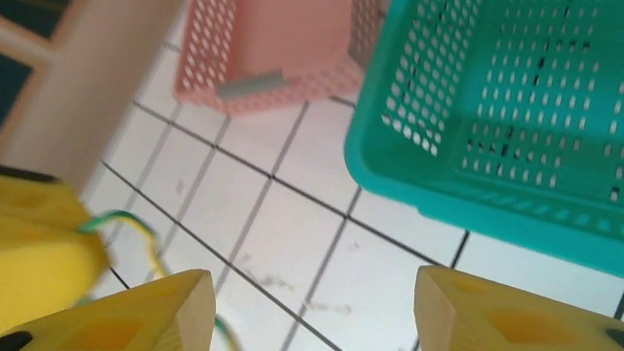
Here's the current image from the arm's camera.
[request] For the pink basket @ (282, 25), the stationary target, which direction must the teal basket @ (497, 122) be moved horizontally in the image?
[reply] left
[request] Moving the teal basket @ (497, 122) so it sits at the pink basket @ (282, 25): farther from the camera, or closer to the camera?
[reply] farther
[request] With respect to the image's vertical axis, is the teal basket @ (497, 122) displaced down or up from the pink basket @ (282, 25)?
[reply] down
